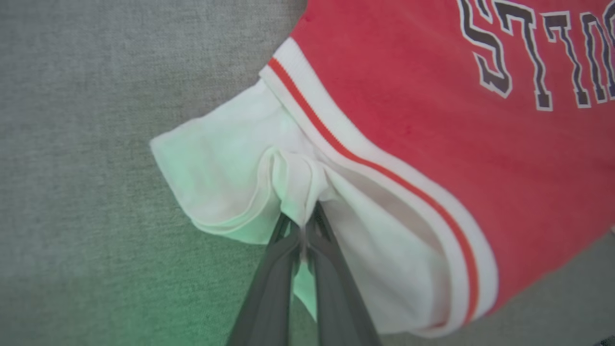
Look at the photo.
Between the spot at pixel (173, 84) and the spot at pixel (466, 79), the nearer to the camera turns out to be the spot at pixel (173, 84).
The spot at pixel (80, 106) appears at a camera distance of 10cm.
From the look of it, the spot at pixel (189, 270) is 10cm from the camera.
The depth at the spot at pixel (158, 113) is 10cm.
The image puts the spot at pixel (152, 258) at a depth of 10cm.
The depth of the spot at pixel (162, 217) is 10cm.
